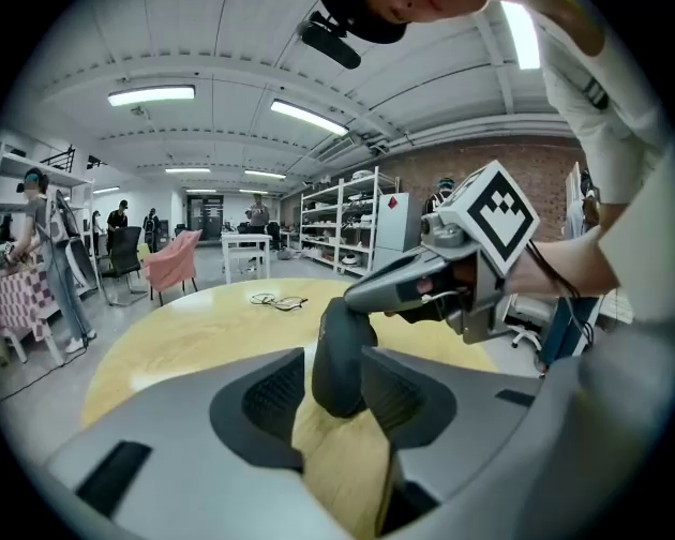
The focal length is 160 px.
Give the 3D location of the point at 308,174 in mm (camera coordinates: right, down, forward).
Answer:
(-1013, -3340, 5083)

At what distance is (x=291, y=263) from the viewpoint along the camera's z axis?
13.941 ft

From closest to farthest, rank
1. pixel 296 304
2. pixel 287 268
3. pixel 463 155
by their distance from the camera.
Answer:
pixel 296 304, pixel 463 155, pixel 287 268

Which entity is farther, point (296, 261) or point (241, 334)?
point (296, 261)

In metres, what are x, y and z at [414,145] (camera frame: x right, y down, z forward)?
(1.301, -2.109, 2.188)

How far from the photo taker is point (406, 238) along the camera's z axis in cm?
226.6

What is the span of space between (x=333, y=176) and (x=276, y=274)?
3289 mm

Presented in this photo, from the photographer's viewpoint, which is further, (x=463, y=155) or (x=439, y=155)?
(x=439, y=155)

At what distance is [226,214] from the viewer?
216.05 inches

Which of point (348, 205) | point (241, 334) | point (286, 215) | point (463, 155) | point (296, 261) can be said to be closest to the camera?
point (241, 334)

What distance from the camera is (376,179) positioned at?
2.415m

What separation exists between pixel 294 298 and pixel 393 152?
3497 millimetres

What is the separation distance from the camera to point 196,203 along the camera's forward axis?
196.15 inches

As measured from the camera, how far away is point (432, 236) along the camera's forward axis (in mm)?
148

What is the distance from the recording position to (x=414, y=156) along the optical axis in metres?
2.429

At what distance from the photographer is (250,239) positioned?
177.4cm

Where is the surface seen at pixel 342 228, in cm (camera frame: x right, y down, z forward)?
(10.3, -87.8, 336.5)

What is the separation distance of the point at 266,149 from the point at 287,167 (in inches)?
49.26

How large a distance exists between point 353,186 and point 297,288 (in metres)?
3.249

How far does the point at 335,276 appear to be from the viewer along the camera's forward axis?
126.20 inches

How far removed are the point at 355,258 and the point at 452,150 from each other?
8.561 ft

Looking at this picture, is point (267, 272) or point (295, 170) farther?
point (295, 170)

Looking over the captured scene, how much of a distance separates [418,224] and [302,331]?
8.877ft
